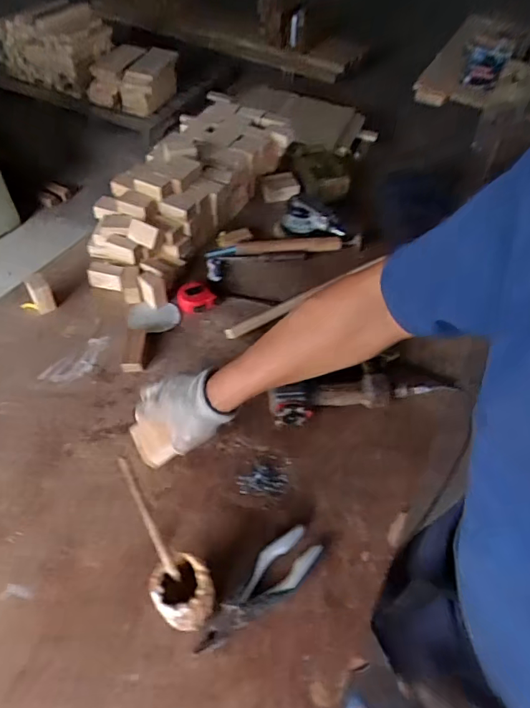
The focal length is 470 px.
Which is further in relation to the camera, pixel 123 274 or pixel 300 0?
pixel 300 0

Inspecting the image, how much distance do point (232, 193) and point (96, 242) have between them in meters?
0.300

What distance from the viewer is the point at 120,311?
0.892 metres

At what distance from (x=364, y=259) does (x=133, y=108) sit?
1.532 meters

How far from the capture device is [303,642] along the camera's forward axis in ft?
1.832

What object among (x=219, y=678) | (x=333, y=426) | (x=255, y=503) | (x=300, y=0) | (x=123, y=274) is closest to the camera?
(x=219, y=678)

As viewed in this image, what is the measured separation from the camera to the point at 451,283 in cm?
36.7

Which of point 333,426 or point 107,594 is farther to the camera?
point 333,426

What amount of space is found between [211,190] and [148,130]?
119.3 centimetres

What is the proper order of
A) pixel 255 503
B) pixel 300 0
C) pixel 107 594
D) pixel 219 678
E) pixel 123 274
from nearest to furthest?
1. pixel 219 678
2. pixel 107 594
3. pixel 255 503
4. pixel 123 274
5. pixel 300 0

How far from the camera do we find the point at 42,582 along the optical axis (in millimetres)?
599

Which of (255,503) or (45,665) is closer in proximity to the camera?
(45,665)

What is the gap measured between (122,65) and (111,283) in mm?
1330

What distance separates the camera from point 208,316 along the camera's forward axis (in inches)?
34.71

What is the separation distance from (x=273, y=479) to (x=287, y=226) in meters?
0.545

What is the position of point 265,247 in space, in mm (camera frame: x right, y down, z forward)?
(1, -220, 973)

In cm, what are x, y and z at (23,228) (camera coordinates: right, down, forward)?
(-86.4, -44.7, 167.9)

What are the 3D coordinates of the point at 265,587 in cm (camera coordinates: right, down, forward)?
(0.0, 29.2, 58.8)

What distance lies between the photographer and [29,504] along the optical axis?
26.08 inches

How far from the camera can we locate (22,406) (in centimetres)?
75.4

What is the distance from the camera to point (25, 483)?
68.0 centimetres

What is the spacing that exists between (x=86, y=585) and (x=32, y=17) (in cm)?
210.9

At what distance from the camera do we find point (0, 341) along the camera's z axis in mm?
823
